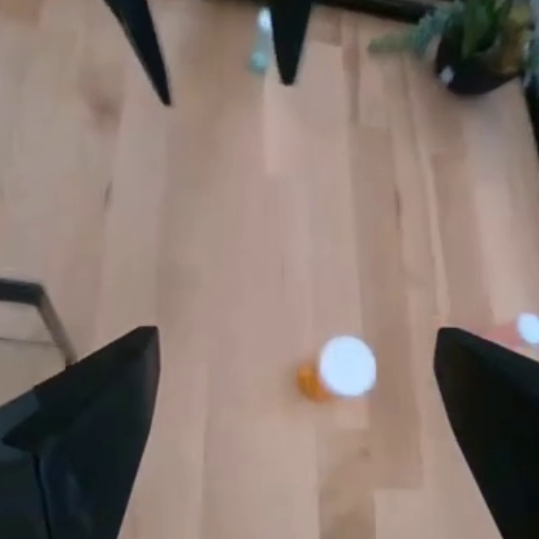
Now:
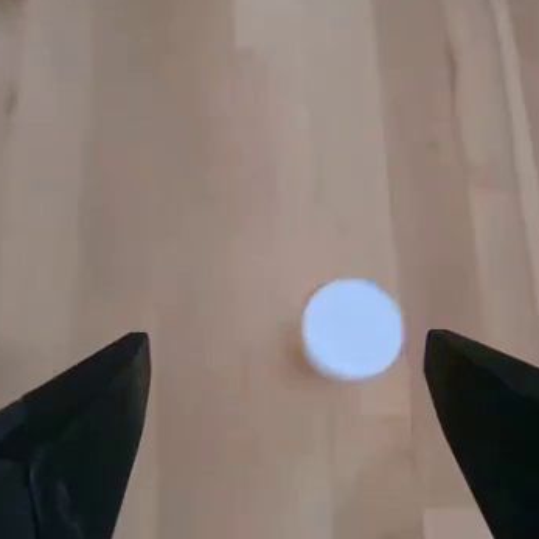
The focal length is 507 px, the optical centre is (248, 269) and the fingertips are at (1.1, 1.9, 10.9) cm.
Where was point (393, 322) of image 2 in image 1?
[370, 363]
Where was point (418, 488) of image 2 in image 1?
[371, 476]
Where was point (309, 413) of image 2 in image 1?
[305, 426]
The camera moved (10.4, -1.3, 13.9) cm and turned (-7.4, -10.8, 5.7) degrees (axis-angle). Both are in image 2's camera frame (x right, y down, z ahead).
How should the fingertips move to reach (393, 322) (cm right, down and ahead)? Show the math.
Match in image 1: (370, 363)
Lens distortion: small
Without the rotation = (370, 363) rotated by (7.4, 10.8, -5.7) degrees = (481, 282)
Parallax in x = 481 − 393 = 88 px
Pixels from centre = 481 − 248 = 233 px
Depth = (focal length × move right − pixels from centre × move ahead) ÷ parallax = (507 × 10.4 − 233 × 13.9) ÷ 88 = (5272.8 − 3238.7) ÷ 88 = 2034.1 ÷ 88 = 23.1 cm
Right of the camera = (x − centre x) × depth ÷ focal length = (393 − 248) × 23.1 ÷ 507 = 6.6 cm
Down from the camera = (y − centre y) × depth ÷ focal length = (322 − 269) × 23.1 ÷ 507 = 2.4 cm
Offset = (right, down, depth) − fingertips = (6.6, 2.4, 23.1) − (1.1, 1.9, 10.9) = (5.5, 0.5, 12.2) cm
Would the fingertips close on that exact spot? no
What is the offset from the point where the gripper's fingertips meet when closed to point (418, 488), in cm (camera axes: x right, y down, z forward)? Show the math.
Match in image 1: (371, 476)
Lens distortion: small
Without the rotation = (371, 476) rotated by (7.4, 10.8, -5.7) degrees = (488, 396)
Parallax in y = 396 − 488 = -92 px
Pixels from centre = 396 − 269 = 127 px
Depth = (focal length × move down − pixels from centre × move ahead) ÷ parallax = (507 × (-1.3) − 127 × 13.9) ÷ (-92) = (-659.1 − 1765.3) ÷ (-92) = -2424.4 ÷ (-92) = 26.4 cm
Right of the camera ≈ 9.0 cm
Down from the camera ≈ 11.6 cm
Offset = (right, down, depth) − fingertips = (9.0, 11.6, 26.4) − (1.1, 1.9, 10.9) = (7.9, 9.7, 15.5) cm
Would the fingertips close on that exact spot? no
